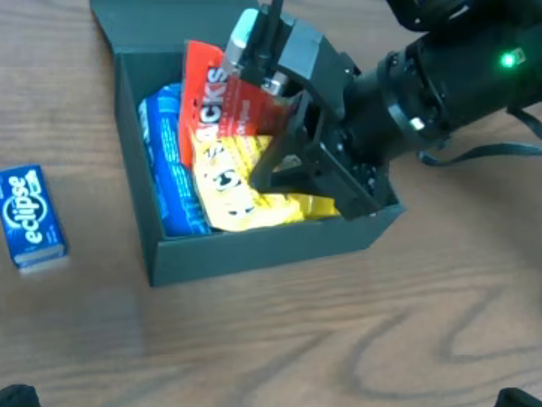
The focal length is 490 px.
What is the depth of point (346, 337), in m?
0.41
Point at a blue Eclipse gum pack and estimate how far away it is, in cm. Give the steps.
Location: (26, 210)
Edge pixels: (2, 223), (53, 207)
Apparent size = √((53 - 2)² + (223 - 207)²) = 53 px
Physical size ≈ 3.8 cm
Depth = focal length · physical size / apparent size = 490 · 3.8 / 53 = 35.1 cm
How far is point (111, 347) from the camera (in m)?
0.36
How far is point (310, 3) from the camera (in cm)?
63.0
